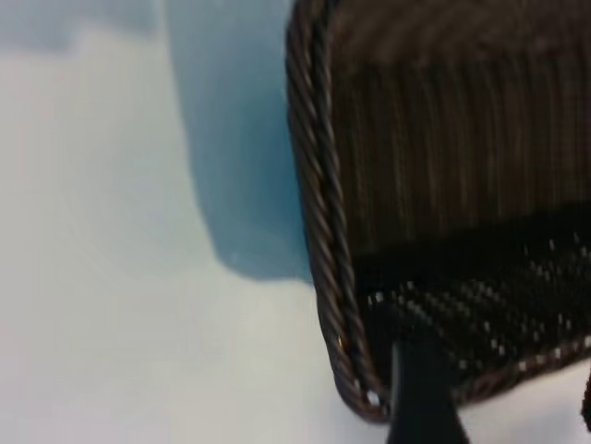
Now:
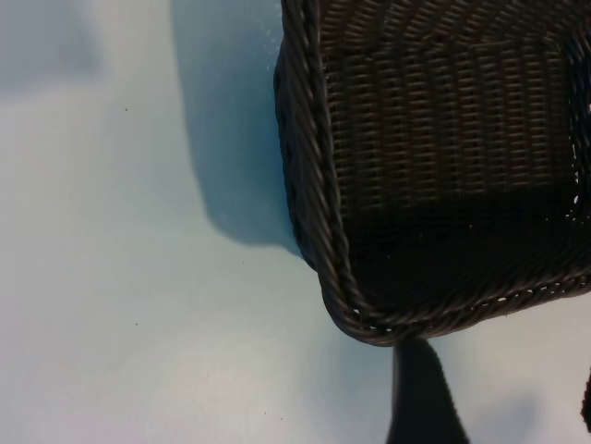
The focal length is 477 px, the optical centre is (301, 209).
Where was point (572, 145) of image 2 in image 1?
out of view
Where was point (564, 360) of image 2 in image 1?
out of view
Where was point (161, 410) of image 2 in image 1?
out of view
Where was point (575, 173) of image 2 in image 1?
out of view
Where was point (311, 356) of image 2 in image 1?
out of view
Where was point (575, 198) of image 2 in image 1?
out of view
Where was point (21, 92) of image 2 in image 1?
out of view
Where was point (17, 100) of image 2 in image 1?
out of view
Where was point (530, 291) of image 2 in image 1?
moved
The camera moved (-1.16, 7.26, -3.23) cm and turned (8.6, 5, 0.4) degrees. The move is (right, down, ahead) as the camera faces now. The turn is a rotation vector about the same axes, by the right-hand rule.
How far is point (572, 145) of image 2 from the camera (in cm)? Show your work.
Same point in image 1: out of view, so can't triangulate
Estimated depth ≈ 23.1 cm
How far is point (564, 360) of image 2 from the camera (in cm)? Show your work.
Same point in image 1: out of view, so can't triangulate
Estimated depth ≈ 27.1 cm
